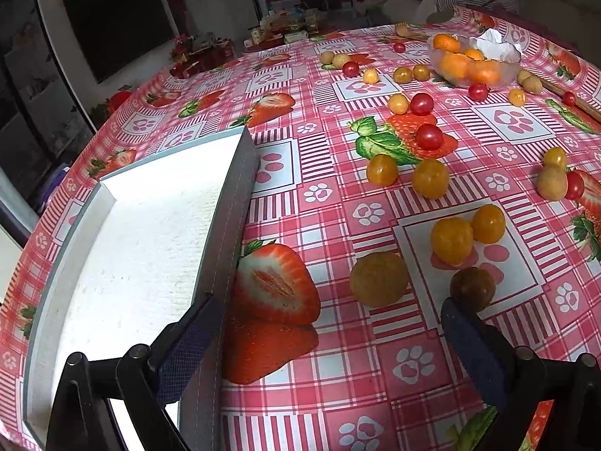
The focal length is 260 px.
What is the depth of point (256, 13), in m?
3.821
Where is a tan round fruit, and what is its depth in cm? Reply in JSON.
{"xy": [379, 278], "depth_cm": 11.5}
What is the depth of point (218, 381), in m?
0.105
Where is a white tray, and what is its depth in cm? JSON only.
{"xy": [126, 252], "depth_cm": 17.9}
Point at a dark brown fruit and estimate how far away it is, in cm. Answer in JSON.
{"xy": [472, 289], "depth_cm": 10.6}
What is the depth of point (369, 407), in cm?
9.5
